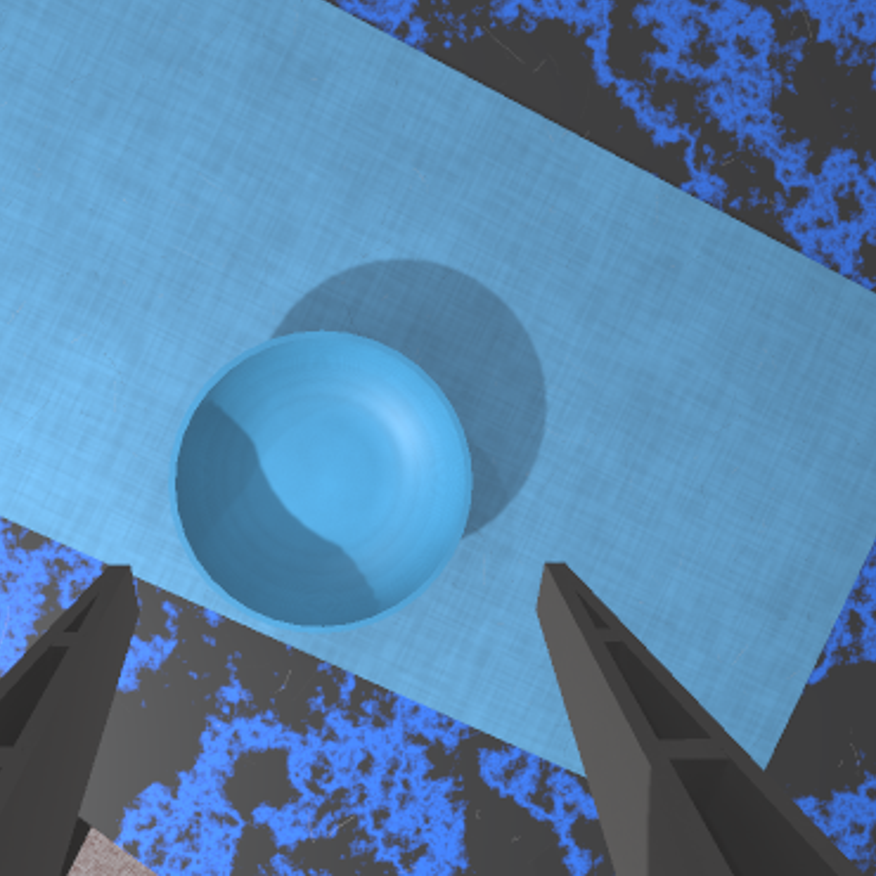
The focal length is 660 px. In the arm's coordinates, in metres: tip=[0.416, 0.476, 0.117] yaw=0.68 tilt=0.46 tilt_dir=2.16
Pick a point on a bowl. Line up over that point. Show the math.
Bowl: at (320, 481)
Going straight down, the gripper lands at: (321, 484)
Error right in the picture ≈ 0.000 m
Error up in the picture ≈ 0.001 m
Picture right, in the arm's axes = (cos(yaw), sin(yaw)) = (cos(0.68), sin(0.68)) = (0.778, 0.629)
Picture up, in the arm's axes = (-sin(yaw), cos(yaw)) = (-0.629, 0.778)
Move = error right * picture right + error up * picture up = 0.000 * (0.778, 0.629) + 0.001 * (-0.629, 0.778) = (-0.001, 0.001) m
Goal = tip + move = (0.416, 0.476) + (-0.001, 0.001) = (0.415, 0.477) m
Length of the move = sqrt((-0.001)^2 + 0.001^2) = 0.001 m
Lined up before the move (within 0.02 m)? 0.001 < 0.02, so yes
